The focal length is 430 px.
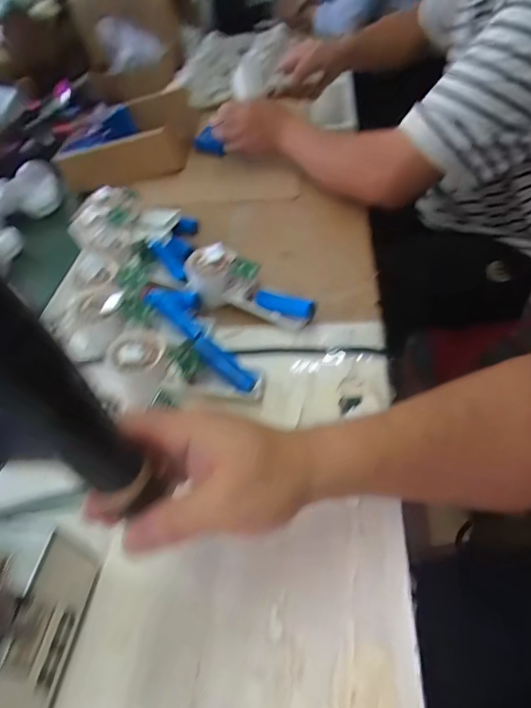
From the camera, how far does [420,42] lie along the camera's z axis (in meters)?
0.80

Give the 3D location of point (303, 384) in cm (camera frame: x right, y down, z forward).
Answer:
(3.8, 3.1, 43.7)

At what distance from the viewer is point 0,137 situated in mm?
961

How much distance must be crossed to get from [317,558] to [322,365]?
18.8 centimetres

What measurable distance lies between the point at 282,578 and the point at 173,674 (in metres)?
0.10

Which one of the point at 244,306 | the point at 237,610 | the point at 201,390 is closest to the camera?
the point at 237,610

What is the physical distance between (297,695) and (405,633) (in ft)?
0.27

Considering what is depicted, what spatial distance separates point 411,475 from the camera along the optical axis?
289 millimetres

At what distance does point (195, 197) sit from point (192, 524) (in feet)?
2.22

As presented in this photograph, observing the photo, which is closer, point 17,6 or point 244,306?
point 244,306

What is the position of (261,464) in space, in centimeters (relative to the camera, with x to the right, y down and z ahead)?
(-0.2, 6.2, 24.2)

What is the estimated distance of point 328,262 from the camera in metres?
0.58

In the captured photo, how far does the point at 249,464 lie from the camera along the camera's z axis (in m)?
0.24

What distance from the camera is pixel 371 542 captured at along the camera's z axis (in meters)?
0.32

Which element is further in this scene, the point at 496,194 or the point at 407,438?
the point at 496,194

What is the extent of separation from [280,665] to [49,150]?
1.12 m

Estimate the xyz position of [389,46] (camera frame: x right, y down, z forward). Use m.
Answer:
(0.233, -0.578, 0.809)

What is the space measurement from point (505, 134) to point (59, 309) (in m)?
0.58

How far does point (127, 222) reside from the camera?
638 mm

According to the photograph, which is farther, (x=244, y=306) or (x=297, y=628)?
(x=244, y=306)

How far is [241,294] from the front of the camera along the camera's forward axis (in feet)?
1.66

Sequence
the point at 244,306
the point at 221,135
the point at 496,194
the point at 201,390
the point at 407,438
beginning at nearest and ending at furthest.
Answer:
1. the point at 407,438
2. the point at 201,390
3. the point at 244,306
4. the point at 496,194
5. the point at 221,135

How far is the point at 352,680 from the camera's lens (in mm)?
278
